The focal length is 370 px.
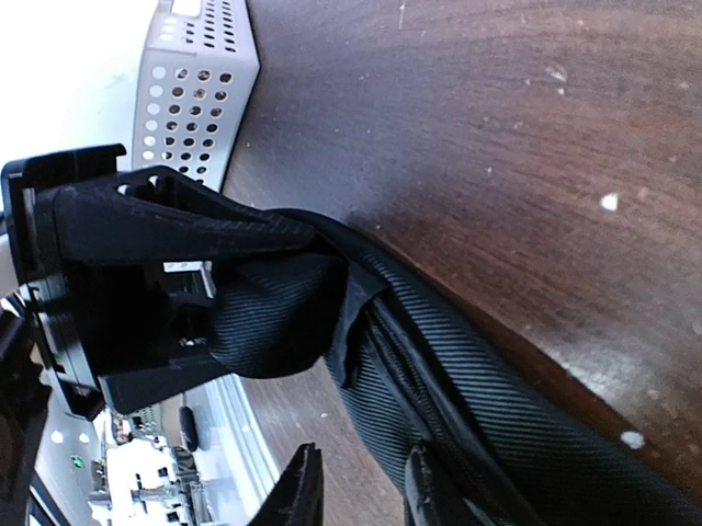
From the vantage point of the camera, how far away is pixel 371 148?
0.116m

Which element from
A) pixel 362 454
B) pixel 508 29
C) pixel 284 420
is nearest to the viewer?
pixel 508 29

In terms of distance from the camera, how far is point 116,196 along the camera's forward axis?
0.294 feet

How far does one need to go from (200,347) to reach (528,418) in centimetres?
9.9

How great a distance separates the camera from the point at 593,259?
5.6 cm

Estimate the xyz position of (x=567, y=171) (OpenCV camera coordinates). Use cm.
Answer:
(3.9, -1.7, 6.0)

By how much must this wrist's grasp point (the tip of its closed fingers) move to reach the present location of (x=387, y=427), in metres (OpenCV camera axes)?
(0.007, -0.006, 0.008)

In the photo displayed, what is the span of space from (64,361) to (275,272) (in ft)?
0.273

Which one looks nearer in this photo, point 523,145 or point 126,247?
point 523,145

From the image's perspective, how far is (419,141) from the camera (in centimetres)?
9.6

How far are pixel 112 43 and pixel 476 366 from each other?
0.651 m

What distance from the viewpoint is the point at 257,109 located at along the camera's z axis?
9.08 inches

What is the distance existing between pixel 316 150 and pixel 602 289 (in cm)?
12.4

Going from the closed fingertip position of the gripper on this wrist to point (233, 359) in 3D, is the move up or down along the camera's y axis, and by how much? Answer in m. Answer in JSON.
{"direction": "up", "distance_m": 0.023}

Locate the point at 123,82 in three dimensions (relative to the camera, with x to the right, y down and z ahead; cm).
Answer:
(-37.3, -28.5, 46.8)

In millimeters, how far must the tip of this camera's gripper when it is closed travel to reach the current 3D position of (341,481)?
56

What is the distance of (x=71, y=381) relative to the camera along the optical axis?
100 mm

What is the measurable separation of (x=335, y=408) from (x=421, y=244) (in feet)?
0.260

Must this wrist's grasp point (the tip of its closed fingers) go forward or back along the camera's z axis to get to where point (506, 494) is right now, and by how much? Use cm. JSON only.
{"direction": "back", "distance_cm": 2.9}

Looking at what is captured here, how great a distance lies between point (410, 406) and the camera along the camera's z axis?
91 mm

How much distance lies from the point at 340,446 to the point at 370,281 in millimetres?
75

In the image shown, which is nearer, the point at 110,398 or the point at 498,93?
the point at 498,93

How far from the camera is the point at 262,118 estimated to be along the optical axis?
21.7 cm

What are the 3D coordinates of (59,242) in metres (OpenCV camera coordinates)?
(-0.085, -0.005, 0.084)

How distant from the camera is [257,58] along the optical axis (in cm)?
22.8

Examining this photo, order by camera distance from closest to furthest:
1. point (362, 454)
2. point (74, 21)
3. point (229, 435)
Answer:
point (362, 454), point (229, 435), point (74, 21)

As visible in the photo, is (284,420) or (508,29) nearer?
(508,29)
